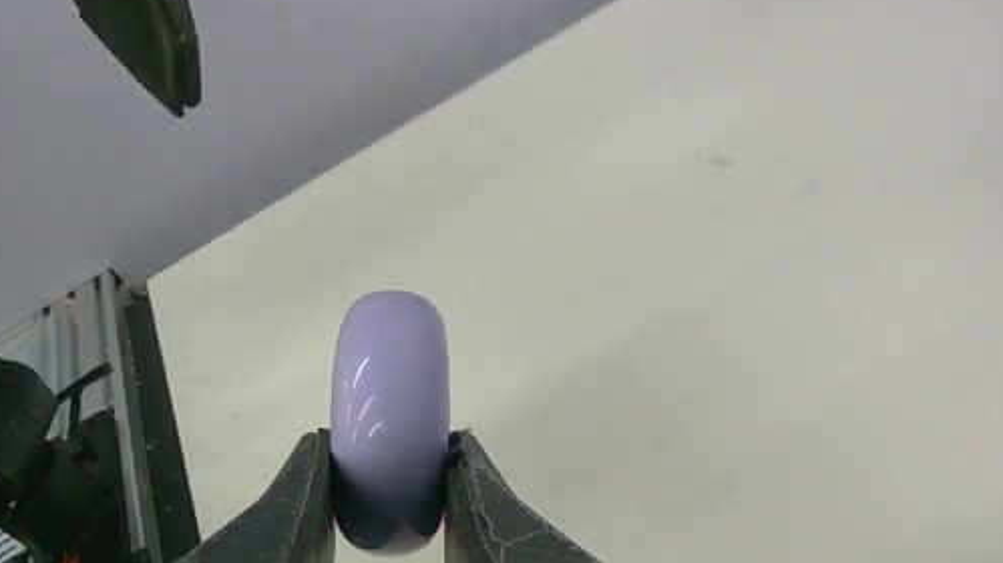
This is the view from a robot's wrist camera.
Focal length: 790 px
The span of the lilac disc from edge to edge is 20 millimetres.
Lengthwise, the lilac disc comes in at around 46 millimetres.
